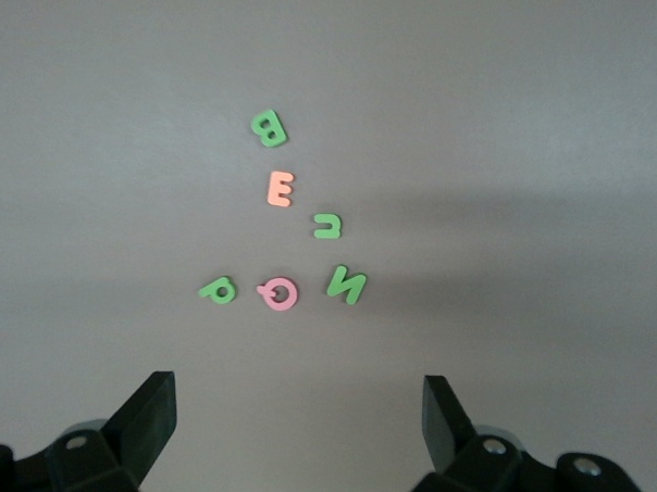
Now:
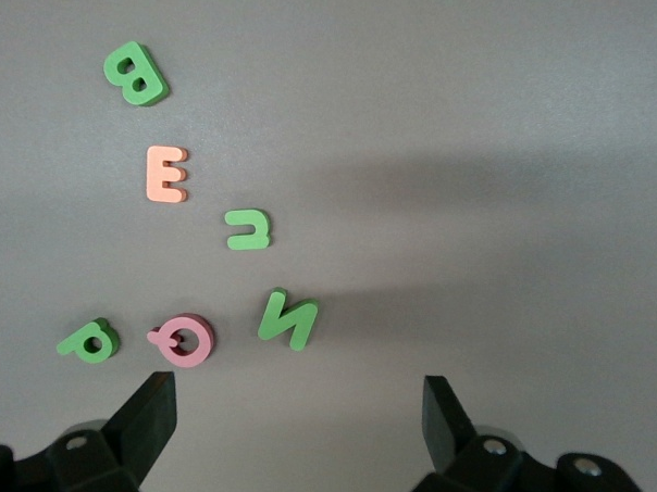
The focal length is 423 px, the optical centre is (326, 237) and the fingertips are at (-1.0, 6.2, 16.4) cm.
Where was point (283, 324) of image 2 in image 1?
[343, 287]
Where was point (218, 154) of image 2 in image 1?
[312, 179]
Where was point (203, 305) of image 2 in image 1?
[293, 272]
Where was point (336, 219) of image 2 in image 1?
[382, 224]
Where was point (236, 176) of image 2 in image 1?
[323, 193]
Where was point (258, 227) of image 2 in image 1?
[334, 225]
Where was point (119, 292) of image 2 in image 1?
[241, 260]
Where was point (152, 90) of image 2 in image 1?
[279, 138]
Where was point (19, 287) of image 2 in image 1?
[179, 252]
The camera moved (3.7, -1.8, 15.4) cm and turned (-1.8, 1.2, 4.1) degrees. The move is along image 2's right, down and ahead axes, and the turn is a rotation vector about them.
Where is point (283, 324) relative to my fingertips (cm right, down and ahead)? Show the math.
In image 1: (343, 287)
Lens distortion: small
Corrected for the turn = (343, 287) rotated by (1.8, -1.2, -4.1) degrees = (337, 273)
Disparity in x = 337 - 283 = 54 px
Pixels from centre = 337 - 326 = 11 px
Depth = (focal length · move right - pixels from centre · move ahead) / disparity = (423 · 3.7 - 11 · 15.4) / 54 = (1565.1 - 169.4) / 54 = 1395.7 / 54 = 25.8 cm
Right of the camera = (x - centre x) · depth / focal length = (283 - 326) · 25.8 / 423 = -2.6 cm
Down from the camera = (y - centre y) · depth / focal length = (324 - 237) · 25.8 / 423 = 5.3 cm
Offset = (right, down, depth) - fingertips = (-2.6, 5.3, 25.8) - (-1.0, 6.2, 16.4) = (-1.6, -0.9, 9.4) cm
Between the fingers? no
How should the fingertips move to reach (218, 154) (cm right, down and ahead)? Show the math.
In image 1: (312, 179)
Lens distortion: small
Corrected for the turn = (312, 179) rotated by (1.8, -1.2, -4.1) degrees = (298, 167)
Disparity in x = 298 - 218 = 80 px
Pixels from centre = 298 - 326 = -28 px
Depth = (focal length · move right - pixels from centre · move ahead) / disparity = (423 · 3.7 - (-28) · 15.4) / 80 = (1565.1 - (-431.2)) / 80 = 1996.3 / 80 = 25.0 cm
Right of the camera = (x - centre x) · depth / focal length = (218 - 326) · 25.0 / 423 = -6.4 cm
Down from the camera = (y - centre y) · depth / focal length = (154 - 237) · 25.0 / 423 = -4.9 cm
Offset = (right, down, depth) - fingertips = (-6.4, -4.9, 25.0) - (-1.0, 6.2, 16.4) = (-5.4, -11.1, 8.6) cm
Between the fingers? no
